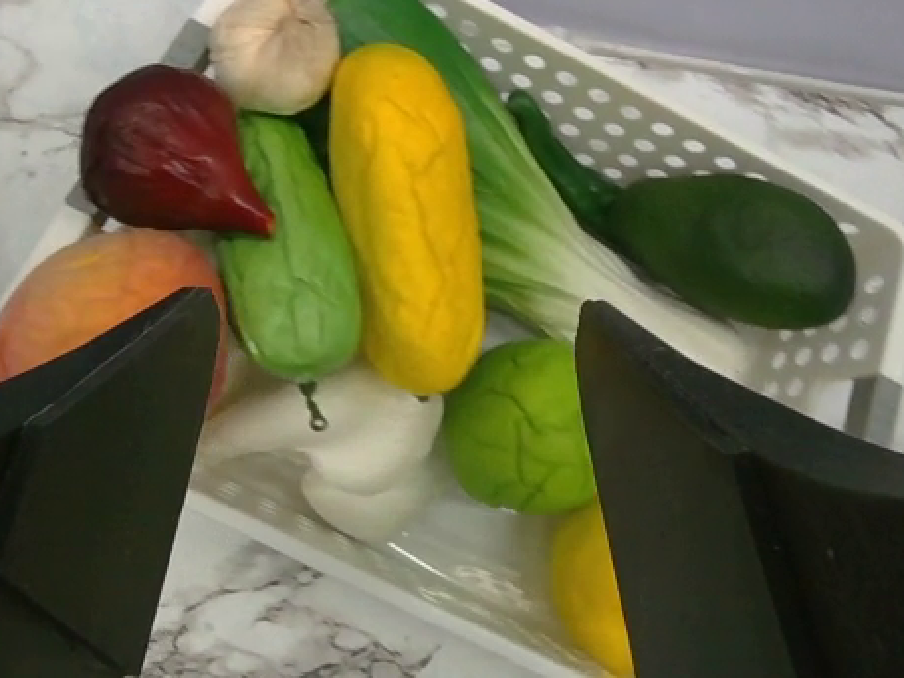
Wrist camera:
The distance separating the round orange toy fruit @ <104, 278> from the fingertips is 3.9 inches.
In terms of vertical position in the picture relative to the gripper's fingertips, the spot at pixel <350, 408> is further down.
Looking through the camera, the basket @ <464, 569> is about 12.4 inches away.
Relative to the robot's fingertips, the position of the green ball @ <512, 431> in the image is lower.
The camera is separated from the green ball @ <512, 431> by 10.9 inches.
